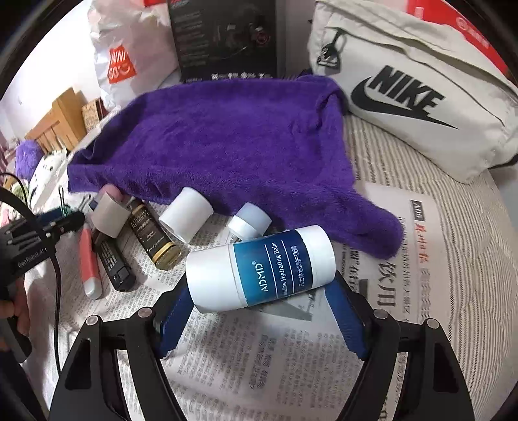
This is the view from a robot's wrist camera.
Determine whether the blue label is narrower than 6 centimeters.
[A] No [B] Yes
B
